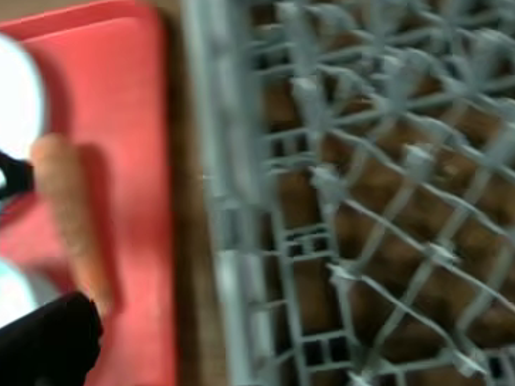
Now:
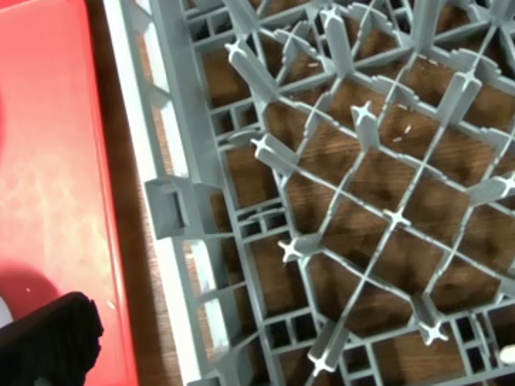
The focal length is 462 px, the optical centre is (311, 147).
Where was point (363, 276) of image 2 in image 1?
[402, 304]
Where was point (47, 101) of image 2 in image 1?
[117, 113]
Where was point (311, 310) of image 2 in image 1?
[346, 333]
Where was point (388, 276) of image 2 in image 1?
[424, 307]
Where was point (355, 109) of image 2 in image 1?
[406, 147]
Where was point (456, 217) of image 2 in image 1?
[492, 256]
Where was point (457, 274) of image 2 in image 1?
[491, 314]
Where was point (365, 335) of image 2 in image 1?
[397, 362]
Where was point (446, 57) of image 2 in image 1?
[493, 105]
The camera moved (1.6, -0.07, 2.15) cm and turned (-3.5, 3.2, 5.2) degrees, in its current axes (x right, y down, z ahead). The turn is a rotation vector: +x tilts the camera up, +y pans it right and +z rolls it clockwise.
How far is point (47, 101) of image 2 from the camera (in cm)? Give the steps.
Match in image 1: (117, 113)
Lens distortion: small
With the camera's turn undone = (117, 113) rotated by (3.5, -3.2, -5.2) degrees = (81, 103)
Shift in x = 81 - 47 = 34 px
Pixels from centre = 81 - 311 = -230 px
Depth = (focal length · move right - pixels from centre · move ahead) / shift = (462 · 1.6 - (-230) · 2.15) / 34 = (739.2 - (-494.5)) / 34 = 1233.7 / 34 = 36.3 cm
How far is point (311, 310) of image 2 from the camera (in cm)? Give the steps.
Match in image 1: (346, 333)
Lens distortion: small
With the camera's turn undone = (346, 333) rotated by (3.5, -3.2, -5.2) degrees = (335, 298)
Shift in x = 335 - 311 = 24 px
Pixels from centre = 335 - 311 = 24 px
Depth = (focal length · move right - pixels from centre · move ahead) / shift = (462 · 1.6 - 24 · 2.15) / 24 = (739.2 - 51.6) / 24 = 687.6 / 24 = 28.7 cm
